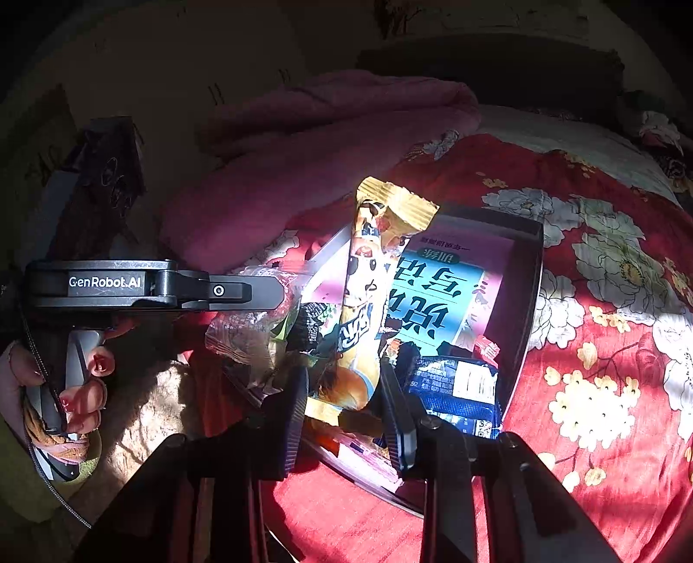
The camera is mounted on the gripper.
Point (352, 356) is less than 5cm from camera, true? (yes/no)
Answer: no
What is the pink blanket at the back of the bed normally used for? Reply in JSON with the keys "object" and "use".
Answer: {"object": "pink blanket", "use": "keeping a person warm in bed"}
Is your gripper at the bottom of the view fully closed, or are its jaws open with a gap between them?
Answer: Open, with a gap
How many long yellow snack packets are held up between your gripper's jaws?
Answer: There is one long yellow snack packet between the jaws.
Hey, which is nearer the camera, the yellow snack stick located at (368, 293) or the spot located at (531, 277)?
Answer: the yellow snack stick
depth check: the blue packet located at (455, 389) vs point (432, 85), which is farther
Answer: point (432, 85)
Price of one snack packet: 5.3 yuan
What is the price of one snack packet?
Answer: 5.3 yuan
